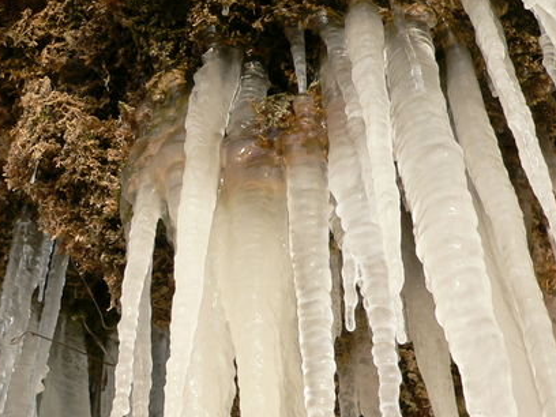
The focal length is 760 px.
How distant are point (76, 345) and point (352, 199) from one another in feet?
4.10

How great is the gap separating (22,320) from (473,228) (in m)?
1.31

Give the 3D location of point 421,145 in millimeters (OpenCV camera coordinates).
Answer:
(254, -112, 1406)

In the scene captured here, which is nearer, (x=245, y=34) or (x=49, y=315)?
(x=245, y=34)

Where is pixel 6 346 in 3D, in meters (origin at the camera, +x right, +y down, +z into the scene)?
(-0.76, 0.39, 2.06)

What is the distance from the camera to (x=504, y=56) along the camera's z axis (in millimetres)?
1508

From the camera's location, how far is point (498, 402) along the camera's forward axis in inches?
46.7

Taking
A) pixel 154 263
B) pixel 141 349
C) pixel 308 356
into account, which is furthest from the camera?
pixel 154 263

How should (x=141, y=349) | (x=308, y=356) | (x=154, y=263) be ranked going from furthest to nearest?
(x=154, y=263) > (x=141, y=349) > (x=308, y=356)

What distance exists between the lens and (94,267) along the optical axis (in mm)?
1919

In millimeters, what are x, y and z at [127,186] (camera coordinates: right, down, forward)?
(-338, -50, 1690)

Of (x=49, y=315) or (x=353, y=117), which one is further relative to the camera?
(x=49, y=315)

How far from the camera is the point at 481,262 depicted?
4.15 ft

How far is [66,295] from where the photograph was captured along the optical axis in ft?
7.66

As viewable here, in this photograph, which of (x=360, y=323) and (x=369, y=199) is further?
(x=360, y=323)

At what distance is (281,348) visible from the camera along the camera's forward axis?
4.68 ft

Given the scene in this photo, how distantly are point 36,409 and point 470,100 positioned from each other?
1.42 metres

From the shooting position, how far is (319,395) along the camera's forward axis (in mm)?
1256

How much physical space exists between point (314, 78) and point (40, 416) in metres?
1.27

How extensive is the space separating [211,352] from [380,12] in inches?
30.0

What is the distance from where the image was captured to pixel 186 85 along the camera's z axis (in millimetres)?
1715

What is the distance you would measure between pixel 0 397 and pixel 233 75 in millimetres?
1082

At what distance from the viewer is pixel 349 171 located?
57.4 inches
